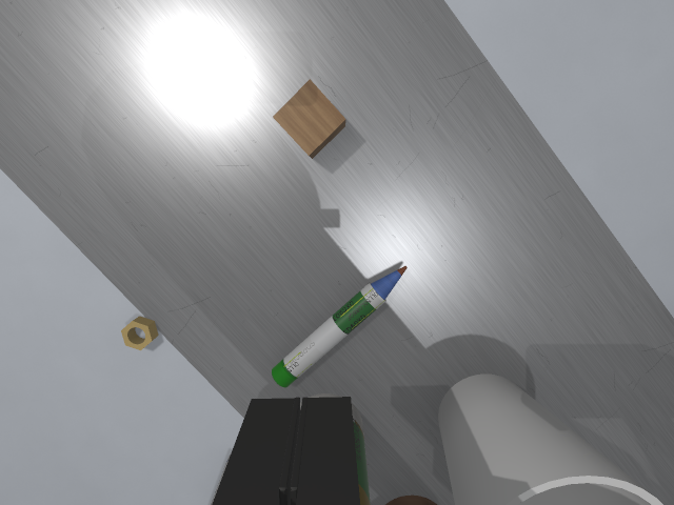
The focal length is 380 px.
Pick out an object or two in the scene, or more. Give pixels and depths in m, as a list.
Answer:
- block (311, 119): 0.181 m
- nut (134, 338): 0.224 m
- marker (335, 329): 0.212 m

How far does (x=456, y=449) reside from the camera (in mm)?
187

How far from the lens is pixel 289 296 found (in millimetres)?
223

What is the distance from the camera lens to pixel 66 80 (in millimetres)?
202

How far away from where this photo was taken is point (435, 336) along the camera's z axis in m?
0.23

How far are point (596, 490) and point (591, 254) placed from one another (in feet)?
0.39

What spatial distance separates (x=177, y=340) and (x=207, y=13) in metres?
0.18

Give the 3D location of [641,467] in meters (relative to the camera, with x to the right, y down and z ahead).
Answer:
(0.193, 0.136, 0.242)

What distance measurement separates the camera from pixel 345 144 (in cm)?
20.7

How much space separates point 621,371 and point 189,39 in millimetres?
310

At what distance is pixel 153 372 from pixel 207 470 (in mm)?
74

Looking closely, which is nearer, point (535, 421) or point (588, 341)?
point (535, 421)

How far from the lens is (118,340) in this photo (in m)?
0.23

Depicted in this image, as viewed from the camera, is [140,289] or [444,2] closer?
[444,2]

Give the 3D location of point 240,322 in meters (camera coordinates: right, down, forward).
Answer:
(-0.057, 0.042, 0.226)

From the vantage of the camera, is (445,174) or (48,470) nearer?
(445,174)

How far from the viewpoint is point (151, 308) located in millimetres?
225

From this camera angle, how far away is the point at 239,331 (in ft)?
0.74
